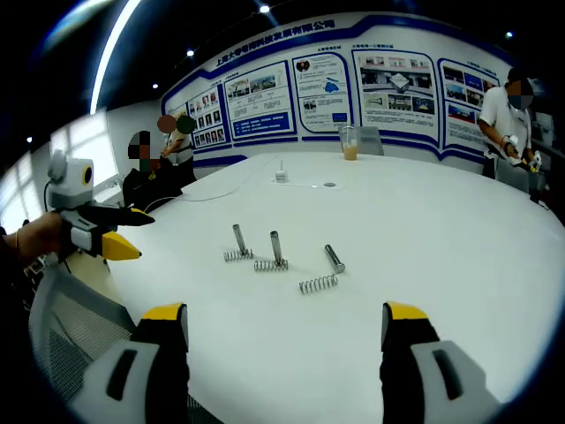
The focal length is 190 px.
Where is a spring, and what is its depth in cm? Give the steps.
Pixel: (328, 282)
Endpoints: (299, 288), (337, 279)
Size in pixels = √((337 − 299)² + (288 − 279)²) = 39 px
Physical size ≈ 5.3 cm
Depth = focal length × physical size / size in pixels = 190 × 5.3 / 39 = 25.8 cm
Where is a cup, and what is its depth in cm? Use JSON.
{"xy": [348, 132], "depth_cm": 79.5}
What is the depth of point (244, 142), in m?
2.769
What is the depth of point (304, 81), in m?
1.839
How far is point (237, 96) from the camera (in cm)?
235.8
